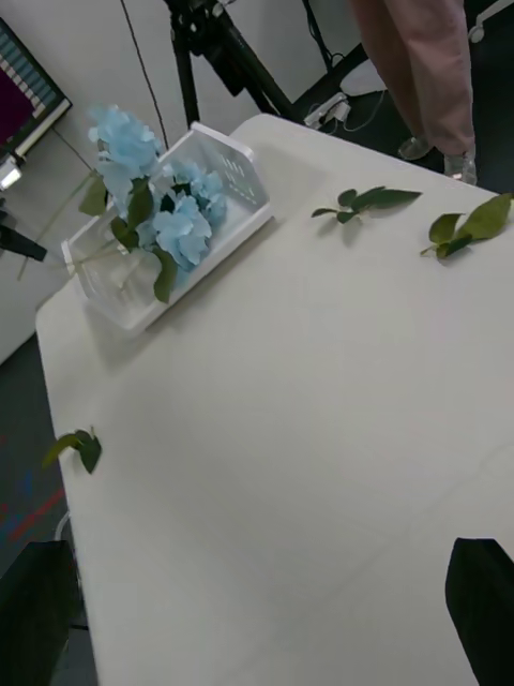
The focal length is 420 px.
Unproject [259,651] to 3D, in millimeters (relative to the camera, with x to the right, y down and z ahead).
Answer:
(8, 289, 392)

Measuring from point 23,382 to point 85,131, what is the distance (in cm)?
142.0

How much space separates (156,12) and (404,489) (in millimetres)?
2406

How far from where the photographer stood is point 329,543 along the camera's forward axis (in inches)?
16.24

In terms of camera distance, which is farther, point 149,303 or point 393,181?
point 149,303

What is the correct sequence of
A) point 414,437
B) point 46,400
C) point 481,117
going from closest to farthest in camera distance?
point 414,437 → point 481,117 → point 46,400

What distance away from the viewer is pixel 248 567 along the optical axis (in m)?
0.439

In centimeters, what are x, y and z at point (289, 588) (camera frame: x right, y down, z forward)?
(3.7, 23.9, 40.8)

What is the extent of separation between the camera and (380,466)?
427mm

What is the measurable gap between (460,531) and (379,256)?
0.352m

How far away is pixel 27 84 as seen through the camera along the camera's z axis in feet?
5.878

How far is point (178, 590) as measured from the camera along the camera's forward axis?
0.464 metres

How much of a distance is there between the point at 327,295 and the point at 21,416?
2.191m

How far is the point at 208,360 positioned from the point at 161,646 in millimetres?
354

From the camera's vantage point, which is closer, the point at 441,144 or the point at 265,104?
the point at 265,104

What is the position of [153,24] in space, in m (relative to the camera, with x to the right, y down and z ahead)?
(-0.470, -1.538, 1.998)

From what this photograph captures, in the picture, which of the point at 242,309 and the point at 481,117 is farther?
the point at 481,117

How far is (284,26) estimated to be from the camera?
2240 millimetres

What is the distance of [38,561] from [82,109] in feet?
7.956

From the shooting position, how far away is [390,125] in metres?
1.970

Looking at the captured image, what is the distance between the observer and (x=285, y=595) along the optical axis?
0.407m

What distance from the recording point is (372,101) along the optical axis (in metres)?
2.150

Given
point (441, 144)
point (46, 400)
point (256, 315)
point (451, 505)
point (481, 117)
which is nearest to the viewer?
point (451, 505)
